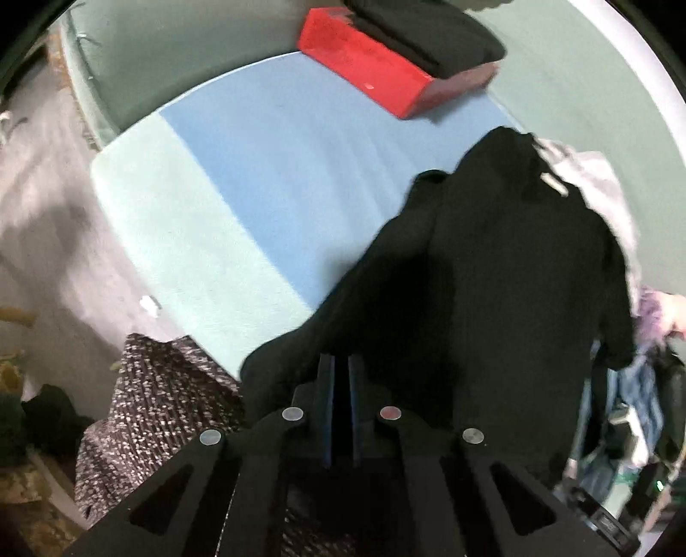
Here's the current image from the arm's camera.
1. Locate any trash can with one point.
not in frame
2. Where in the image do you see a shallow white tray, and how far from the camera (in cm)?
not found
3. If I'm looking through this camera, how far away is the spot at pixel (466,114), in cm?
30.2
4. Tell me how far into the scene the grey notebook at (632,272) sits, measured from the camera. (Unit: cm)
not in view
